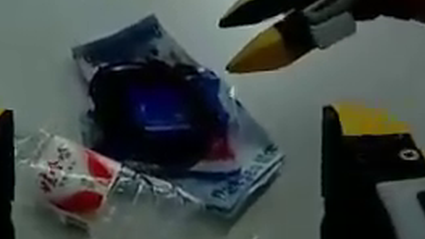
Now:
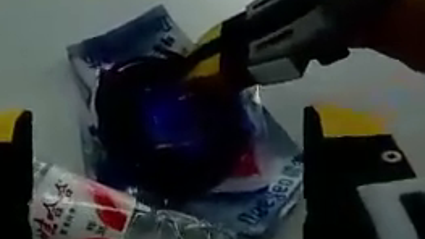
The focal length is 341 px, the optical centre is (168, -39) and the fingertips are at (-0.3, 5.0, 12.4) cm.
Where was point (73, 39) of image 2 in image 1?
[78, 41]
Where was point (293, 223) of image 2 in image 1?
[264, 203]
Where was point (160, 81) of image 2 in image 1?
[148, 78]
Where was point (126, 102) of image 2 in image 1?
[118, 94]
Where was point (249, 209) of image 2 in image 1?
[221, 186]
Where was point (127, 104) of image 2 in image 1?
[118, 95]
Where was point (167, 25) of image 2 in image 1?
[158, 31]
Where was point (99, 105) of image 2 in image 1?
[95, 95]
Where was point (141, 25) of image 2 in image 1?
[136, 31]
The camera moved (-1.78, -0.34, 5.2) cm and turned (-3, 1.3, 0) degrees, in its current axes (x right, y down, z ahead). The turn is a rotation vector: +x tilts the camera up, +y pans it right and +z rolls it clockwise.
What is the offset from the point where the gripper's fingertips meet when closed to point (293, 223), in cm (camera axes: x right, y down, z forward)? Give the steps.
In image 1: (264, 203)
Lens distortion: too large to triangulate
Estimated depth: about 18.8 cm
Right of the camera: about 9.4 cm
Down from the camera: about 19.8 cm
From the fingertips = (right, down, depth) - fingertips = (9.4, 19.8, 18.8) - (-0.3, 5.0, 12.4) = (9.7, 14.8, 6.4) cm
Would the fingertips close on that exact spot? no
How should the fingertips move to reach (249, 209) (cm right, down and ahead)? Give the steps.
In image 1: (221, 186)
Lens distortion: too large to triangulate
Estimated depth: about 18.4 cm
Right of the camera: about 5.6 cm
Down from the camera: about 17.0 cm
From the fingertips = (right, down, depth) - fingertips = (5.6, 17.0, 18.4) - (-0.3, 5.0, 12.4) = (5.9, 12.0, 6.0) cm
Would the fingertips close on that exact spot? no
